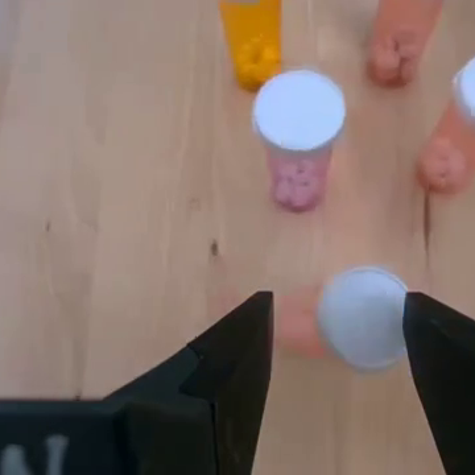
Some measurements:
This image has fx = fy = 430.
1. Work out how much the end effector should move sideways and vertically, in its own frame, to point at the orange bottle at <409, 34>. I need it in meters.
Right 0.033 m; up 0.071 m
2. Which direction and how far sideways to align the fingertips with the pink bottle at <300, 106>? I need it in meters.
Left 0.011 m
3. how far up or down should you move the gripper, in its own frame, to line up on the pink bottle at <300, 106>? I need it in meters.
Up 0.048 m
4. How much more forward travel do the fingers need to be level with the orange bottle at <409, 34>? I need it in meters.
0.090 m
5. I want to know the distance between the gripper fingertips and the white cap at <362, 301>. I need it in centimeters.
0.6 cm
